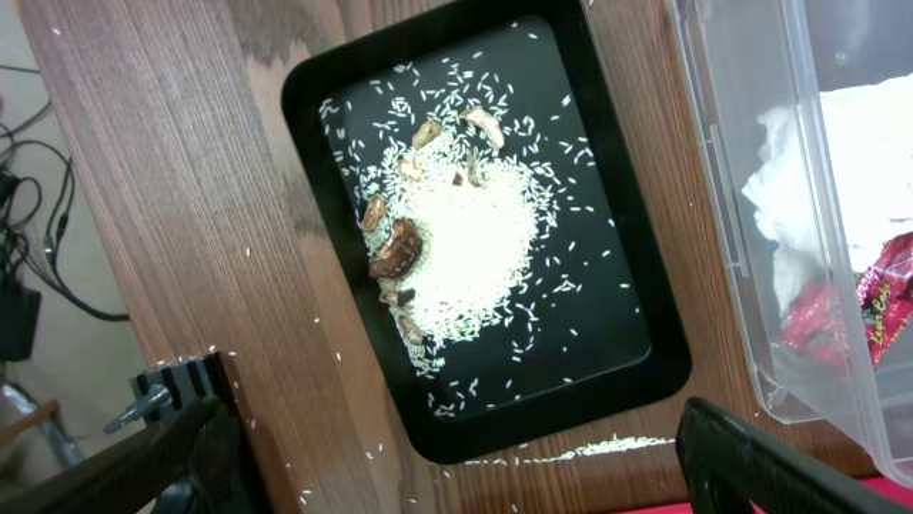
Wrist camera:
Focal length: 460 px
What distance is the black tray @ 628,287 from the robot's fingertips (inches)? Just the number.
10.0

